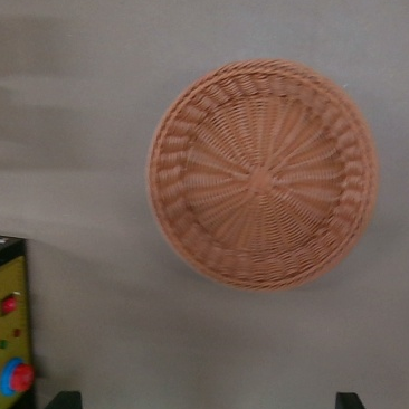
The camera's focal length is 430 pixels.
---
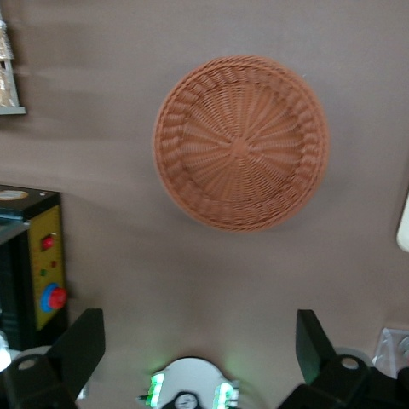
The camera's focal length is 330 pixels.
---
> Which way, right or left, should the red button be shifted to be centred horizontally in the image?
right
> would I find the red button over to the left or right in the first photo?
left
